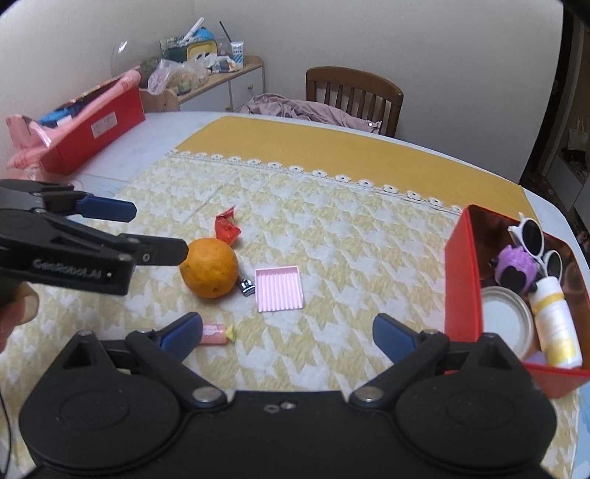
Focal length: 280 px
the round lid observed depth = 18.3 cm
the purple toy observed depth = 21.2 cm
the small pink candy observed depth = 21.4 cm
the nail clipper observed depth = 25.5 cm
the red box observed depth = 21.3 cm
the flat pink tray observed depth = 25.9 cm
